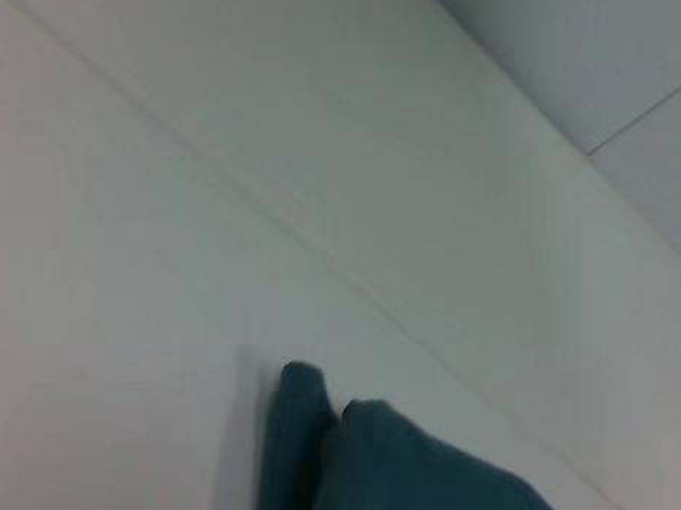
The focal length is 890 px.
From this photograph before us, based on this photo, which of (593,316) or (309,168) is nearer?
(309,168)

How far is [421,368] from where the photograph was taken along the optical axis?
0.372 meters

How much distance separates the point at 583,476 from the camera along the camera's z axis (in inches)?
17.20

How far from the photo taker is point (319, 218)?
1.262 ft

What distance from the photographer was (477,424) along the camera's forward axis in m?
0.381

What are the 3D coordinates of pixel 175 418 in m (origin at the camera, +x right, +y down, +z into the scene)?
(-0.045, 0.045, 0.245)

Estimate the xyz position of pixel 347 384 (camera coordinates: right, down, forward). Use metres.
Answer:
(0.003, 0.046, 0.319)

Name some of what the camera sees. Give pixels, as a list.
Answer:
- shirt (415, 507)

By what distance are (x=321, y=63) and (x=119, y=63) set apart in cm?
19.0

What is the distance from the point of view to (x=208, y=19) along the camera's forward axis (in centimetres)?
41.8

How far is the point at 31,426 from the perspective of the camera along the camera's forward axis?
0.206 m

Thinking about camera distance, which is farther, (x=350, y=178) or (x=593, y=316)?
(x=593, y=316)

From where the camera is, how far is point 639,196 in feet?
3.299

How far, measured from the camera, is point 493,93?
81.3cm

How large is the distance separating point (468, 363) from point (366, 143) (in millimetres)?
139

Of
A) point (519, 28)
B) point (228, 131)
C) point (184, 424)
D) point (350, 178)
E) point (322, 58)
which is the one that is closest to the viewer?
point (184, 424)

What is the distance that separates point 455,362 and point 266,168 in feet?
0.396
